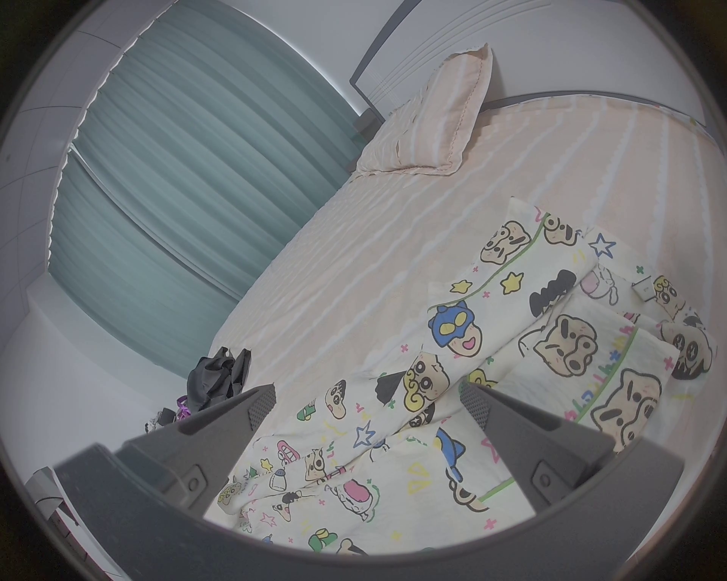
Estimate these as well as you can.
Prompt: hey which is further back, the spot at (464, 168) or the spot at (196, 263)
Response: spot at (196, 263)

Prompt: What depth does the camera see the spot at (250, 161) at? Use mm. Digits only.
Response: 1101

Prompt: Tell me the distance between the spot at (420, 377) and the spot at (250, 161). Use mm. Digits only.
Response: 1603

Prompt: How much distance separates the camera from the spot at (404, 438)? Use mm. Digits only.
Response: 131

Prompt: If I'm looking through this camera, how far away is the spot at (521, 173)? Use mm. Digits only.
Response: 221

